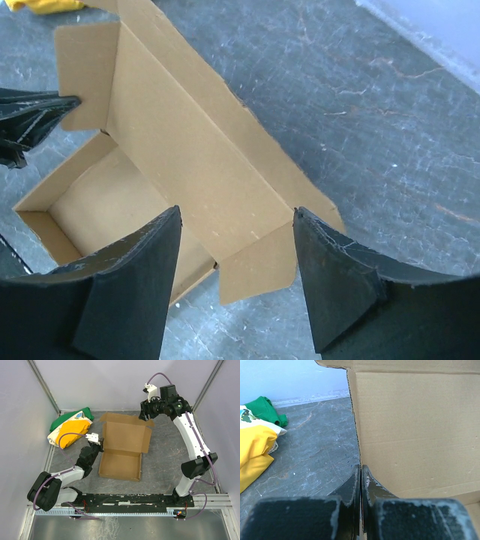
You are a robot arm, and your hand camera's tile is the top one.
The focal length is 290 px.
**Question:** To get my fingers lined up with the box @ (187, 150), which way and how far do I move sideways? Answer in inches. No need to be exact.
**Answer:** From here, 2 in to the left.

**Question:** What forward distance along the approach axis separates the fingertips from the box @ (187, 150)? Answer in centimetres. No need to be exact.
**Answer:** Something like 14 cm.

